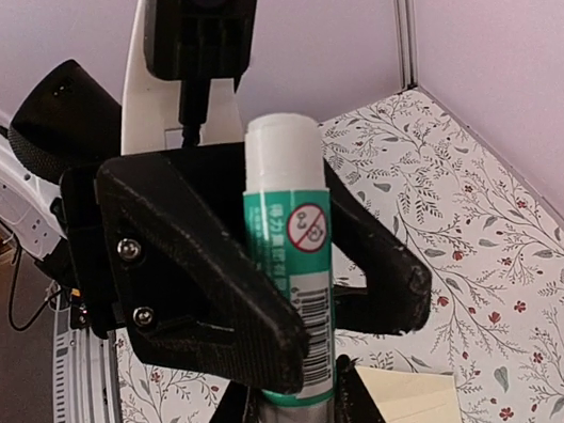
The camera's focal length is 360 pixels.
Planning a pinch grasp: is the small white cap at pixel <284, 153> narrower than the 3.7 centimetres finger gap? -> yes
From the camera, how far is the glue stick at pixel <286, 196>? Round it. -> 8 centimetres or so.
